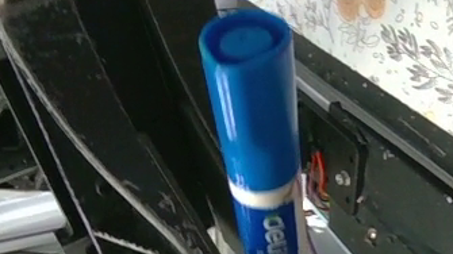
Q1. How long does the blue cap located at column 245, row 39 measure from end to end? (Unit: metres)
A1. 0.033 m

